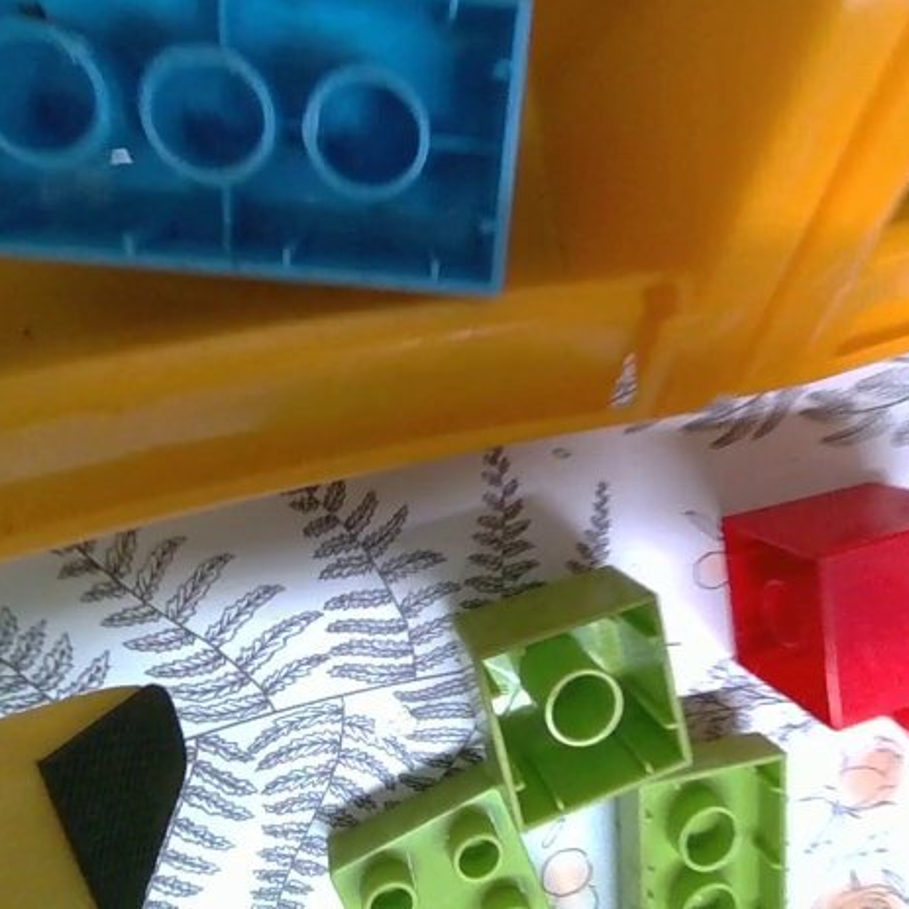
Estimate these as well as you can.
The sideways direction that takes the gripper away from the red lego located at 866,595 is left.
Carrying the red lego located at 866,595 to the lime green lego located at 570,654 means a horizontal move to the left in the frame.
